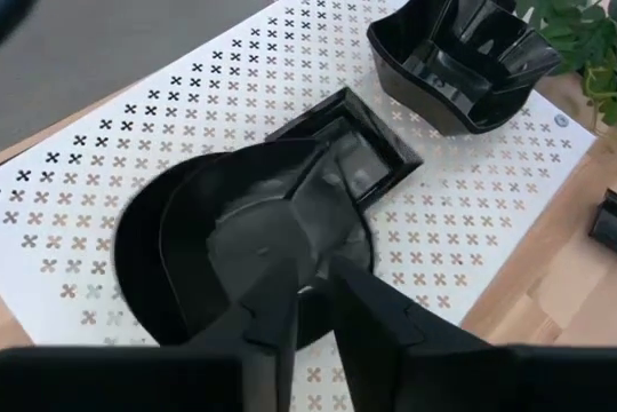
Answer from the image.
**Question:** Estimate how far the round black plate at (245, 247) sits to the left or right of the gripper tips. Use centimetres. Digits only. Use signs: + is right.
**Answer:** -3

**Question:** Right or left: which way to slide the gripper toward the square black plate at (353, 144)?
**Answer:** right

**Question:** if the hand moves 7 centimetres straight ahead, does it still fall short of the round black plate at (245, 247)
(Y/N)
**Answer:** N

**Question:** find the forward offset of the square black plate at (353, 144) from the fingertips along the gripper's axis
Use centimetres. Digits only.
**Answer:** 11

